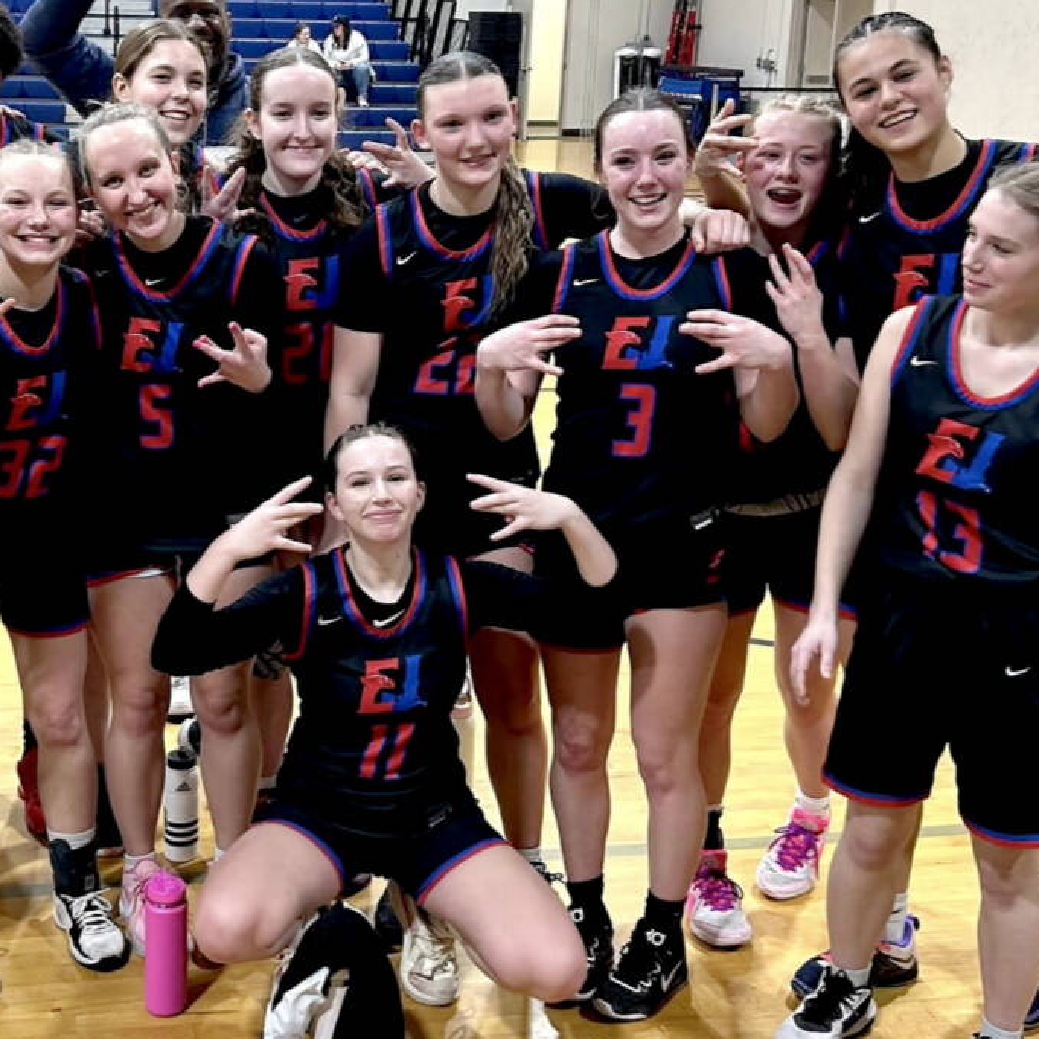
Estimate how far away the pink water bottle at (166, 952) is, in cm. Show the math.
Opposite edges: (165, 869), (166, 1017)
Actual size across the view: about 30.3 cm
Size in the image = sqrt((166 - 165)^2 + (1017 - 869)^2) = 148 px
Focal length: about 1480 px
Depth = focal length * actual size / size in the image = 1480 * 30.3 / 148 = 303.0 cm
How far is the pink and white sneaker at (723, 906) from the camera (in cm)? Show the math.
Opposite edges: (706, 850), (731, 950)
Actual size across the view: about 23.5 cm
Size in the image = sqrt((731 - 706)^2 + (950 - 850)^2) = 103 px
Depth = focal length * actual size / size in the image = 1480 * 23.5 / 103 = 337.7 cm
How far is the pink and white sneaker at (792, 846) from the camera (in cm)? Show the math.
Opposite edges: (797, 801), (776, 902)
Actual size across the view: about 24.7 cm
Size in the image = sqrt((797 - 776)^2 + (902 - 801)^2) = 103 px
Depth = focal length * actual size / size in the image = 1480 * 24.7 / 103 = 354.9 cm
